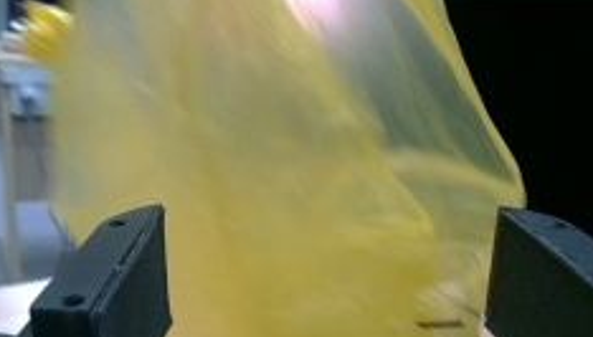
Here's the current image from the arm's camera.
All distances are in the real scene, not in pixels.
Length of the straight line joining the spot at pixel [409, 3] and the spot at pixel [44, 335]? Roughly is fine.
125 mm
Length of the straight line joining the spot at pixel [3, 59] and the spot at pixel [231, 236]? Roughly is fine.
1582 mm
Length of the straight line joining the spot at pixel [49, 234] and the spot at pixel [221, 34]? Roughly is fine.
1783 mm
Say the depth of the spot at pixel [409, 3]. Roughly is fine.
154 mm
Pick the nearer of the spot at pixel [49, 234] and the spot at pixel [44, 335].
the spot at pixel [44, 335]
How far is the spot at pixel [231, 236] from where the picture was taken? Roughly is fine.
144 mm
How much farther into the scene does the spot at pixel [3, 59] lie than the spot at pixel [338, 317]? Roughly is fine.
1352 mm
